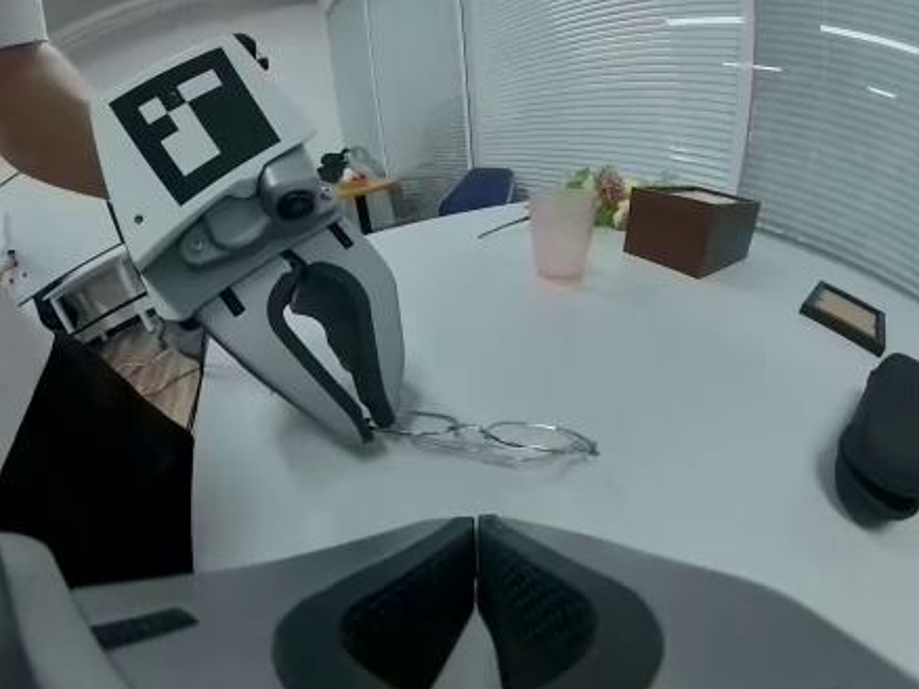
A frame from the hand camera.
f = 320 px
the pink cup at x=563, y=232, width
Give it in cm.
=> From the image, the width of the pink cup at x=563, y=232 is estimated at 6.8 cm.
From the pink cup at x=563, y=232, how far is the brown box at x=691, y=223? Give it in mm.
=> Straight-line distance, the pink cup at x=563, y=232 to the brown box at x=691, y=223: 175 mm.
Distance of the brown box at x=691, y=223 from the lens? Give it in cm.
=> In this image, the depth of the brown box at x=691, y=223 is roughly 33.2 cm.
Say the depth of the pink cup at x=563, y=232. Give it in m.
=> The range from the camera to the pink cup at x=563, y=232 is 0.328 m.
